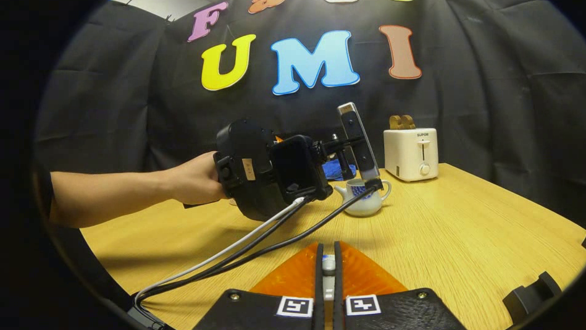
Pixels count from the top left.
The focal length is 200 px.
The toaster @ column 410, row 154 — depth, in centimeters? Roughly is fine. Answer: 45 cm
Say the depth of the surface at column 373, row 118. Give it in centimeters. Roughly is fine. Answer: 68 cm
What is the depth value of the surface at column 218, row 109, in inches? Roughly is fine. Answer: 32 in
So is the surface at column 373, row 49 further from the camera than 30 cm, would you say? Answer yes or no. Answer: yes
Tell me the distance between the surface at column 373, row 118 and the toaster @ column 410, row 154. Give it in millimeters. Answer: 278 mm
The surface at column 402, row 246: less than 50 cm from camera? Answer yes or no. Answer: yes
